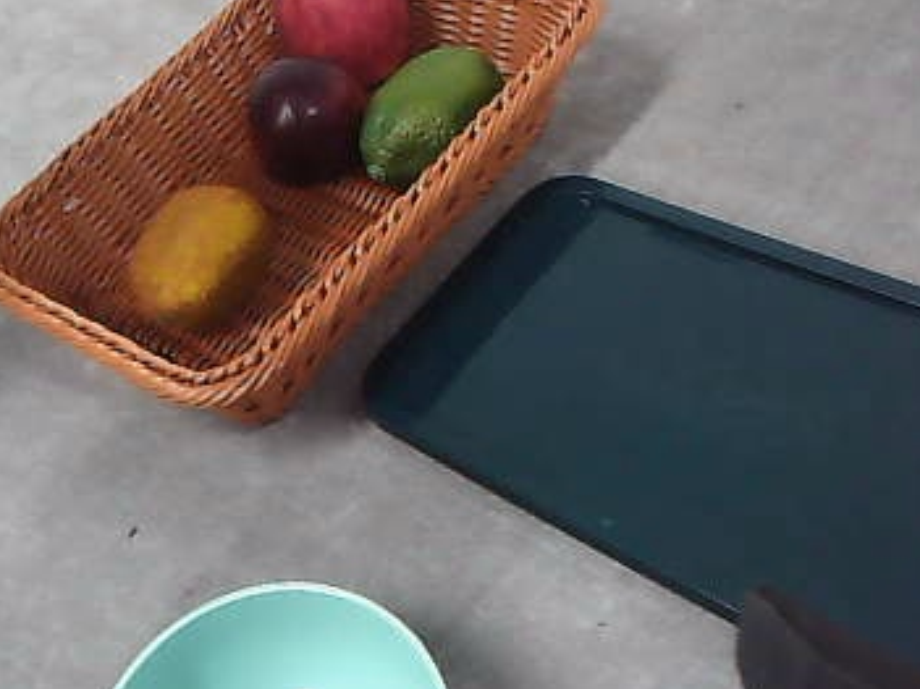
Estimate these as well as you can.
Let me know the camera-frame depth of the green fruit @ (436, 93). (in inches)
The camera sees the green fruit @ (436, 93) at a depth of 21.5 in.
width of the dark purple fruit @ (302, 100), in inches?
The span of the dark purple fruit @ (302, 100) from edge to edge is 2.1 in.
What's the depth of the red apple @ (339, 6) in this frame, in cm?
The camera is separated from the red apple @ (339, 6) by 59.2 cm.
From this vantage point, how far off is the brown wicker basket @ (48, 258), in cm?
The estimated depth of the brown wicker basket @ (48, 258) from the camera is 58.7 cm.
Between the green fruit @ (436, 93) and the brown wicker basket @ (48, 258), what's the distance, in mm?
Going straight from the green fruit @ (436, 93) to the brown wicker basket @ (48, 258) covers 206 mm.
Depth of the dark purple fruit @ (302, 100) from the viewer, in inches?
The dark purple fruit @ (302, 100) lies at roughly 22.1 in from the camera.
